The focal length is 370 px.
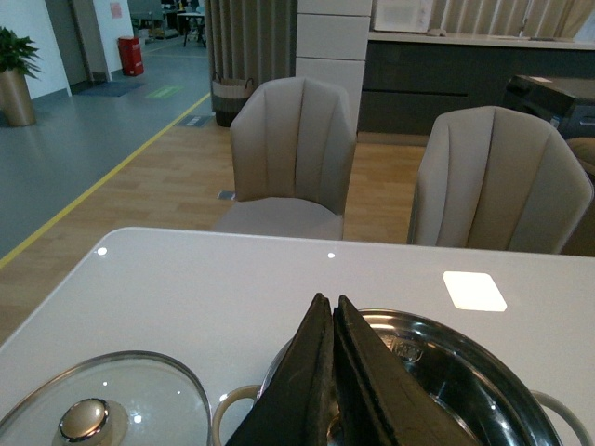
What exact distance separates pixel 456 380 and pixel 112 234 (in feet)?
2.243

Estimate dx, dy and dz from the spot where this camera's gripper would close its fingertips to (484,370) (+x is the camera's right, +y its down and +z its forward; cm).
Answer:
(17.1, 11.4, 25.1)

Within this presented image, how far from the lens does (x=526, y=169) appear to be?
107.5 centimetres

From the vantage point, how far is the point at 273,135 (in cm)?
145.9

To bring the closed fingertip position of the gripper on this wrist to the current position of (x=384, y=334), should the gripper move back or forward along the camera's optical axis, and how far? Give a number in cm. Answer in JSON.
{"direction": "forward", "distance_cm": 28.1}

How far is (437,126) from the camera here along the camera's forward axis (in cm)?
107.9

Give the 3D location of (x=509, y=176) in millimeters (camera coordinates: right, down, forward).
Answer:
(627, -156, 1089)

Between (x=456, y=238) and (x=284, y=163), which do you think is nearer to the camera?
(x=456, y=238)

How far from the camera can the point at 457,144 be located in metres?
1.064

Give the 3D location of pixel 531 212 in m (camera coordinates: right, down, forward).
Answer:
(0.698, -0.049, 1.096)

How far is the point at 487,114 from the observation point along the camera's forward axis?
107.4cm

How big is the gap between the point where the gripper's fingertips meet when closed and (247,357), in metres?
0.447

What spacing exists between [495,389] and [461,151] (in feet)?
2.835

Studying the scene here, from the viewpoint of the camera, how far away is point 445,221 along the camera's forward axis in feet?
3.767

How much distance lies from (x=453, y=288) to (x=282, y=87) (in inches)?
41.31

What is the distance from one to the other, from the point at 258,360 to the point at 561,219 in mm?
988

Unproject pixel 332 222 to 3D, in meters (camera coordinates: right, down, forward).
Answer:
(0.133, -0.024, 1.397)

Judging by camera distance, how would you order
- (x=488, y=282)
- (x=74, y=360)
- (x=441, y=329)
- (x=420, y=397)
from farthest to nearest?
(x=488, y=282) > (x=74, y=360) > (x=441, y=329) > (x=420, y=397)

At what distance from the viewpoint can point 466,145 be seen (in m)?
1.067

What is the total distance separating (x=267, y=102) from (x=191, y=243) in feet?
2.785

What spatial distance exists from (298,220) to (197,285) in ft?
2.611

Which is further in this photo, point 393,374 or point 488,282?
point 488,282

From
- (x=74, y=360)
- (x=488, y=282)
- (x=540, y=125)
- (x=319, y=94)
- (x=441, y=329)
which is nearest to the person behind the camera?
(x=441, y=329)

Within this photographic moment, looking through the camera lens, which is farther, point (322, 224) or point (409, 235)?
point (322, 224)

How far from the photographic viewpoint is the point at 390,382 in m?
0.069

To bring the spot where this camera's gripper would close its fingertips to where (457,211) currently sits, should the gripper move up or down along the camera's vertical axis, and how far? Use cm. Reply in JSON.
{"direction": "up", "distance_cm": 7.5}

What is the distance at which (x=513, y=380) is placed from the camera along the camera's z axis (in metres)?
0.337
